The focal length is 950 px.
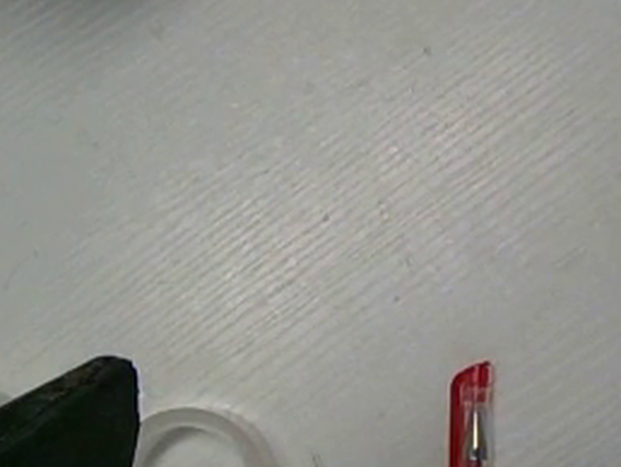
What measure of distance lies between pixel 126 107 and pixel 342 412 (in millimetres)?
123

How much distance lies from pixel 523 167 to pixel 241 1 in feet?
0.357

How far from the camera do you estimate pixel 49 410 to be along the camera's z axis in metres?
0.121

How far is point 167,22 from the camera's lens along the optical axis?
0.325m

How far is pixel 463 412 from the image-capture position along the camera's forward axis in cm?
29.1

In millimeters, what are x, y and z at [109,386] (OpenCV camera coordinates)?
(-29, 23, 142)

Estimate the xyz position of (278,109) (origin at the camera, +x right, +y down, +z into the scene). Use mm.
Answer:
(-10, -40, 316)

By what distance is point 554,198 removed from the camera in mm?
300

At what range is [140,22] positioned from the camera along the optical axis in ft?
1.071

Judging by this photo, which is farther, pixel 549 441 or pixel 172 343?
pixel 172 343

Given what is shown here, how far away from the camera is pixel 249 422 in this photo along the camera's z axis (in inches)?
11.88

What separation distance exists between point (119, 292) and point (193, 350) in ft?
0.102

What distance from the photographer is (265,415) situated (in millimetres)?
302

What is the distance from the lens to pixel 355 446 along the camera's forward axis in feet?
0.973

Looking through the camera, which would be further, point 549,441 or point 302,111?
point 302,111

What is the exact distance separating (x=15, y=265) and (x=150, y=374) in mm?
57

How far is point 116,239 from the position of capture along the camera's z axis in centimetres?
31.6

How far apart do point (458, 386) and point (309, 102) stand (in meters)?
0.105

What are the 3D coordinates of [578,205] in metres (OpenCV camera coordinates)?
(0.087, -0.009, 0.299)

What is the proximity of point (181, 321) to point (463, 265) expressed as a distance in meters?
0.092

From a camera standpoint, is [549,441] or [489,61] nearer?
[549,441]
